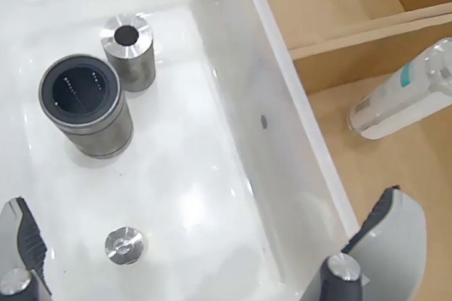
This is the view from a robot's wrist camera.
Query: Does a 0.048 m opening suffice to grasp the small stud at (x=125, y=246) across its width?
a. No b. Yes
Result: b
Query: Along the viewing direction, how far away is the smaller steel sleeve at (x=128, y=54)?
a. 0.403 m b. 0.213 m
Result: b
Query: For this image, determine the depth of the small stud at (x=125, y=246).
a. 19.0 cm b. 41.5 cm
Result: a
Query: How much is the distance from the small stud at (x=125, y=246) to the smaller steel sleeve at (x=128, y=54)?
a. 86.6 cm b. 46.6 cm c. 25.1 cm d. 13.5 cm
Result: d
